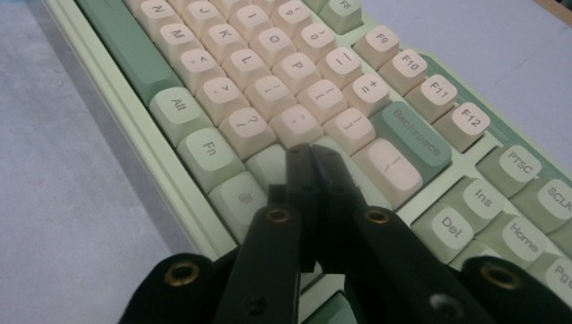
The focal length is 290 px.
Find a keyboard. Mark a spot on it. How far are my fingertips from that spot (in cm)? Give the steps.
Where the fingertips would meet: at (308, 179), depth: about 11.2 cm
Keyboard: at (232, 78), depth: about 13.2 cm
Forward = object depth - fingertip depth = 13.2 - 11.2 = 2.0 cm
Right of the fingertips: about -3.2 cm
Down from the fingertips: about -4.4 cm
Total distance = sqrt(forward^2 + right^2 + down^2) = sqrt(2.0^2 + (-3.2)^2 + (-4.4)^2) = 5.8 cm
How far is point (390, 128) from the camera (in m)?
0.125
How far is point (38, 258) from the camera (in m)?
0.106
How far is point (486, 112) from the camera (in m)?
0.147
